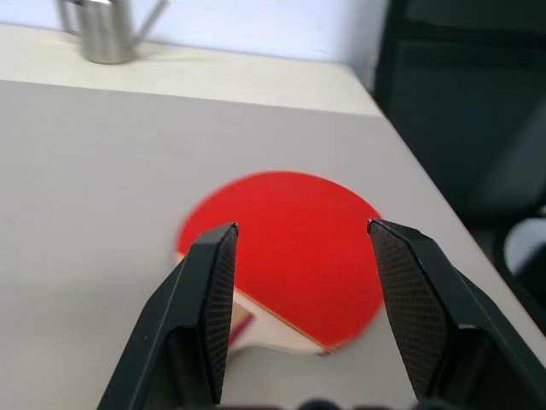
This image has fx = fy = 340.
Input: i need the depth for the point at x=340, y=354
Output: About 20.8 centimetres
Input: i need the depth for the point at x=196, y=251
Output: About 7.8 centimetres
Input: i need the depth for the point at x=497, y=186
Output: About 82.9 centimetres
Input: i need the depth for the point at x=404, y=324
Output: About 7.9 centimetres
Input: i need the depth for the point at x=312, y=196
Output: About 31.5 centimetres
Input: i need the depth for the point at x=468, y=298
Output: About 6.4 centimetres
